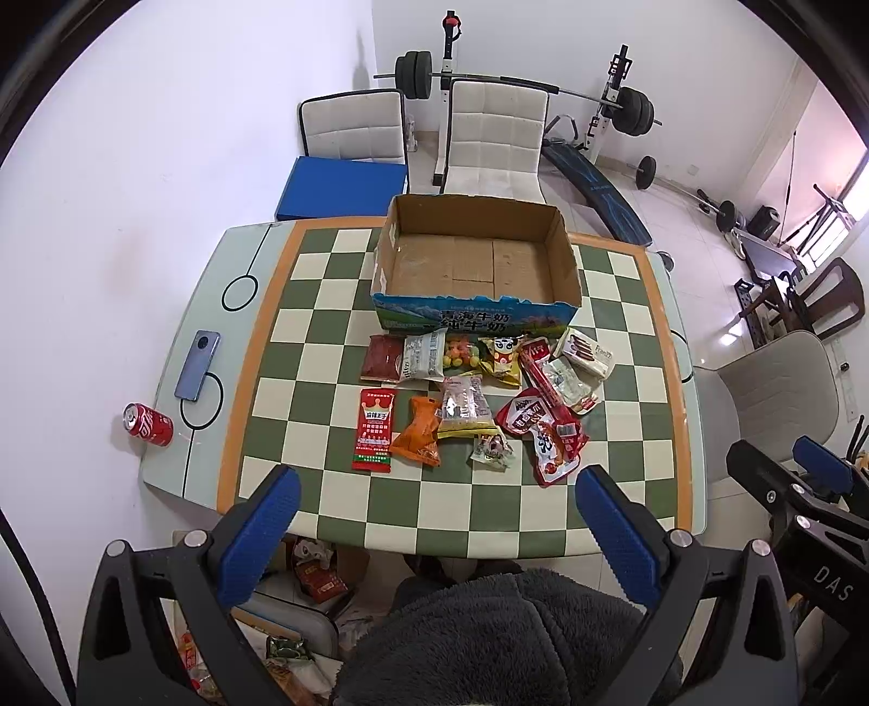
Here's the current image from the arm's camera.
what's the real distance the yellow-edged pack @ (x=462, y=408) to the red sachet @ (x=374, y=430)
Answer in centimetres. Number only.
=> 14.6
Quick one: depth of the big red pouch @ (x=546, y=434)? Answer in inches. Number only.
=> 20.3
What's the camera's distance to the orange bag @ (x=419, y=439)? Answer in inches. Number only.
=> 19.2
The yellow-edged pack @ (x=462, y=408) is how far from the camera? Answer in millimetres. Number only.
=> 497
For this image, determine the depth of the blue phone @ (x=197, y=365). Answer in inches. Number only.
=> 22.0
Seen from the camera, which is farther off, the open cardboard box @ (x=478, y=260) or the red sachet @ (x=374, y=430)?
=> open cardboard box
